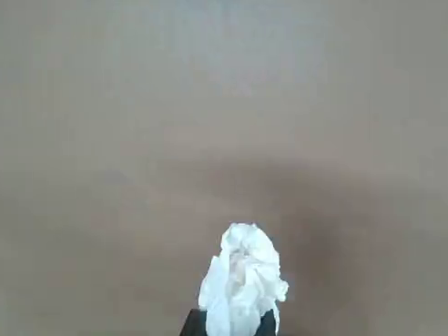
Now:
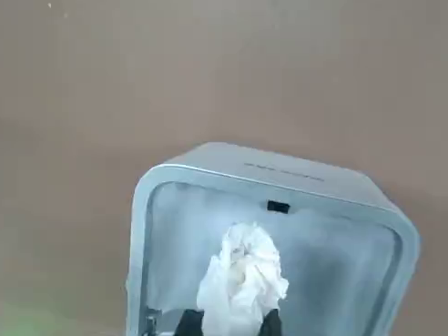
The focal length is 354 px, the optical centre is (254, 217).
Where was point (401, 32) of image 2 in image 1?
[407, 275]
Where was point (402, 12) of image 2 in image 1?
[408, 264]
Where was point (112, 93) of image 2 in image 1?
[194, 298]
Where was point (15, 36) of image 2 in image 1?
[122, 258]
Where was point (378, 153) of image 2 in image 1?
out of view
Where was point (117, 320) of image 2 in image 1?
out of view
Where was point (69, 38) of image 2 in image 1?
[165, 262]
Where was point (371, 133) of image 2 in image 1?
[384, 332]
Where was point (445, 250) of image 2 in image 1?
out of view
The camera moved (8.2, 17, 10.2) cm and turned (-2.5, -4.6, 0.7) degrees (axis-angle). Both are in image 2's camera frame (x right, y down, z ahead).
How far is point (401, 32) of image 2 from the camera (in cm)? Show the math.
In image 1: (407, 275)
Lens distortion: small
Corrected for the turn = (407, 275) rotated by (2.5, 4.6, -0.7) degrees = (442, 259)
Shift in y = 259 - 32 = 227 px
Pixels from centre = 259 - 217 = 42 px
Depth = (focal length * move down - pixels from centre * move ahead) / shift = (354 * 17 - 42 * 10.2) / 227 = (6018 - 428.4) / 227 = 5589.6 / 227 = 24.6 cm
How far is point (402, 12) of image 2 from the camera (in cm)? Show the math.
In image 1: (408, 264)
Lens distortion: small
Corrected for the turn = (408, 264) rotated by (2.5, 4.6, -0.7) degrees = (443, 248)
Shift in y = 248 - 12 = 236 px
Pixels from centre = 248 - 217 = 31 px
Depth = (focal length * move down - pixels from centre * move ahead) / shift = (354 * 17 - 31 * 10.2) / 236 = (6018 - 316.2) / 236 = 5701.8 / 236 = 24.2 cm
